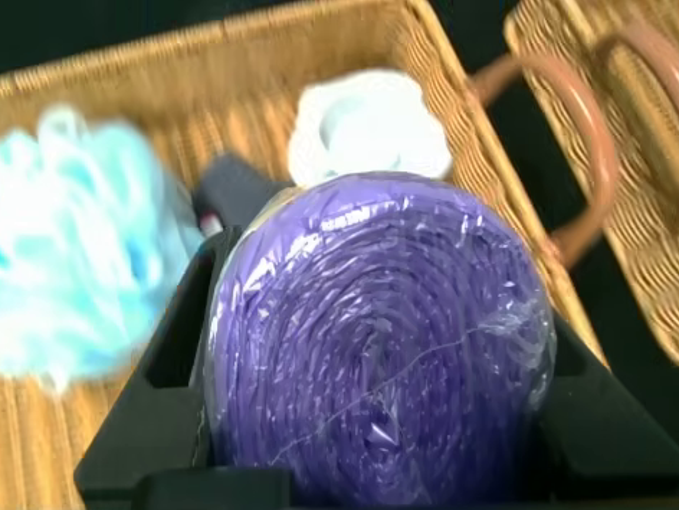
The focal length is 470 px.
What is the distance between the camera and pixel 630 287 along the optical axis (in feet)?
1.077

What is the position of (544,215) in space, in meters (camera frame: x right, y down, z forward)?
(0.146, -0.028, 0.342)

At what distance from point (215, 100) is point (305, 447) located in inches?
12.49

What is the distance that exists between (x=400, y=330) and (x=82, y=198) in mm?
192

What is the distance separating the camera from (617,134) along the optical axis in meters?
0.303

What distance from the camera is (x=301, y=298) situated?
0.073 meters

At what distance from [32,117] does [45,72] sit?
3.7 centimetres

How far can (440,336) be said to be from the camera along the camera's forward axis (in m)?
0.076

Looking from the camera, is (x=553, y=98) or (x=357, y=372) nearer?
(x=357, y=372)

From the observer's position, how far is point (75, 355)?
214 millimetres

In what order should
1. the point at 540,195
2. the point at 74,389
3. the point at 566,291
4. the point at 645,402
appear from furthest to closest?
1. the point at 540,195
2. the point at 645,402
3. the point at 74,389
4. the point at 566,291

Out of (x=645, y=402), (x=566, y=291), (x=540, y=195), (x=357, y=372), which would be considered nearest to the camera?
(x=357, y=372)

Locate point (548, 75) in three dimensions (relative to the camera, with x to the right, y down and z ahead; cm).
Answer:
(10.3, -8.8, 23.5)

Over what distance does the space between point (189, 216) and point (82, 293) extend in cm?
7.3

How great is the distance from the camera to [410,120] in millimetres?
315

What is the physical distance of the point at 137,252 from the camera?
0.721 ft

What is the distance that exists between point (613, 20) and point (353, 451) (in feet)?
1.461

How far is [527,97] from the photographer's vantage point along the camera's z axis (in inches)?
14.49

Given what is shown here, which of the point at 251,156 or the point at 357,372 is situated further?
the point at 251,156

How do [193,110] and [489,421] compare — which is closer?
[489,421]

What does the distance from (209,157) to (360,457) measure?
0.955 ft

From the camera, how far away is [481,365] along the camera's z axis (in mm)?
78

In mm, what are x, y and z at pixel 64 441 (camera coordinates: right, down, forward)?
(-169, 115, 272)
